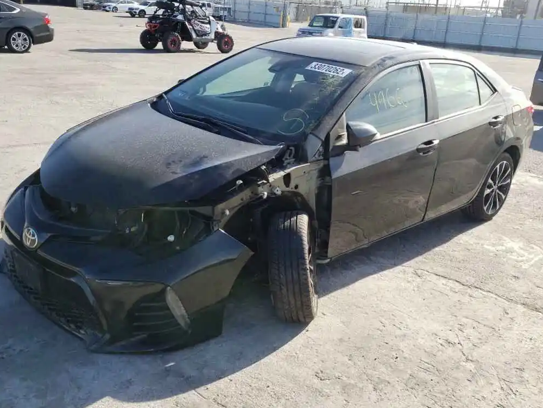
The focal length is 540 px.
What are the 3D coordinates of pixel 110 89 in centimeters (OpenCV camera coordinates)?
(-311, -220, 1034)

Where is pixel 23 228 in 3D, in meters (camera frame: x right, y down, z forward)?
(-1.40, 0.14, 3.00)

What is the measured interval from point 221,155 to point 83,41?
726 inches

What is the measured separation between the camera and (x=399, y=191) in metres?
3.89

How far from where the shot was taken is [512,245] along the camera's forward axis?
477 cm

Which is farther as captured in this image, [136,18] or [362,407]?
[136,18]

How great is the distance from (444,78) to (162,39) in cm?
1495

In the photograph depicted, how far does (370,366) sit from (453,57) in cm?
270

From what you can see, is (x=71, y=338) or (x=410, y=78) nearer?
(x=71, y=338)

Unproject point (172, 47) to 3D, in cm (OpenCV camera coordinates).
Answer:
(-325, -514, 1767)

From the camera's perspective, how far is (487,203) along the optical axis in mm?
5080

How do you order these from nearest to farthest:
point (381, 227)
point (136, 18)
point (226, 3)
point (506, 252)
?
point (381, 227) < point (506, 252) < point (136, 18) < point (226, 3)

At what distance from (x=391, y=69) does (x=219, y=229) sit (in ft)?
6.01

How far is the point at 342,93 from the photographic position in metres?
3.58

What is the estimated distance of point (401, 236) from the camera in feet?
15.7

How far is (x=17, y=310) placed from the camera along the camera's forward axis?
3263mm

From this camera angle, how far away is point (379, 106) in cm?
377

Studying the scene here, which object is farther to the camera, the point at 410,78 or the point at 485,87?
the point at 485,87

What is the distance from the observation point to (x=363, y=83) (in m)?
3.66

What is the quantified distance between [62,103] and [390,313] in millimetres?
7131

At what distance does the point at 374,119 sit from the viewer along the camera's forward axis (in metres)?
3.72

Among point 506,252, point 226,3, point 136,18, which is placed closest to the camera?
point 506,252

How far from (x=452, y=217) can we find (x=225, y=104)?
104 inches
